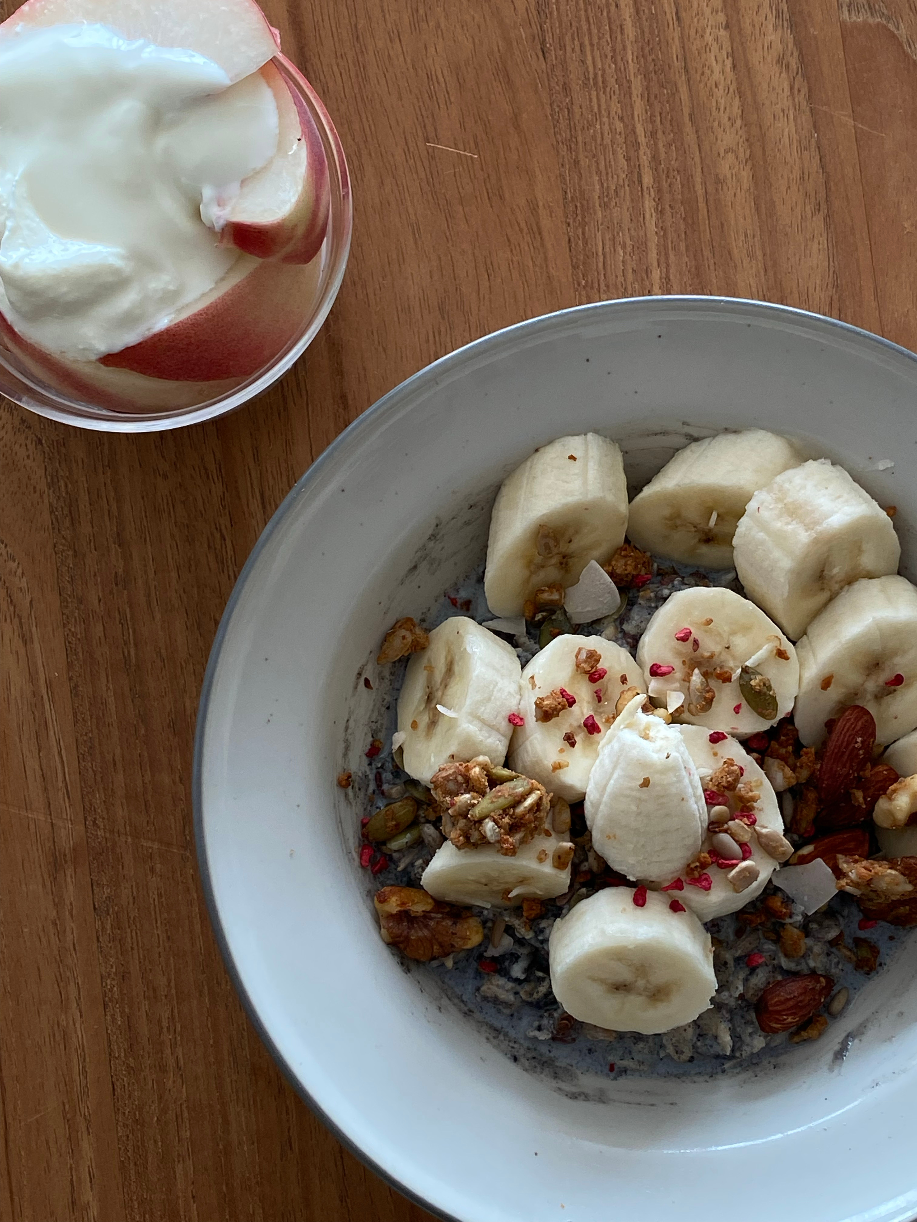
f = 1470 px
Looking at this photo, what's the depth of the peach slice at (229, 325)?
~0.280 metres
Find the distance between the almond at (846, 752) and the camera.
~0.297 metres
What's the depth of pixel (134, 522) in this frame?
~0.315 metres
How far back from the lens is pixel (254, 836)?
~0.289 metres
how far is it the almond at (846, 752) to the banana slice at (763, 819)
~0.022 metres
How far into the scene is the banana slice at (763, 819), counting from the camera?
~0.294 metres
